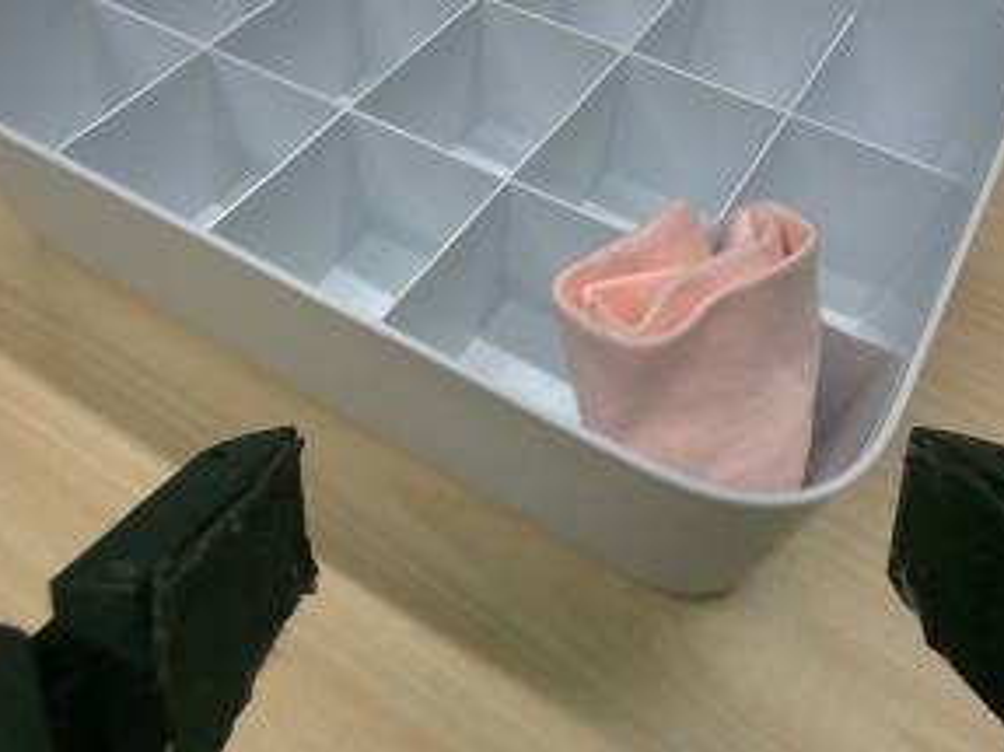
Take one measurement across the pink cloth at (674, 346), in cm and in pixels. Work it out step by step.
Physical size ≈ 6.3 cm
Opposite edges: (564, 346), (820, 346)
Apparent size = 820 − 564 = 256 px
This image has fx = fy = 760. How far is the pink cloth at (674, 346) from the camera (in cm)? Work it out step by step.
Depth = focal length × physical size ÷ apparent size = 760 × 6.3 ÷ 256 = 18.7 cm
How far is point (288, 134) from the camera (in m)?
0.27
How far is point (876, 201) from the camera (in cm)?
25.9
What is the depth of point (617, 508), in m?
0.18
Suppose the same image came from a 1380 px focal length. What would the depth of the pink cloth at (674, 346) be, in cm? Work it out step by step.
Depth = focal length × physical size ÷ apparent size = 1380 × 6.3 ÷ 256 = 34.0 cm
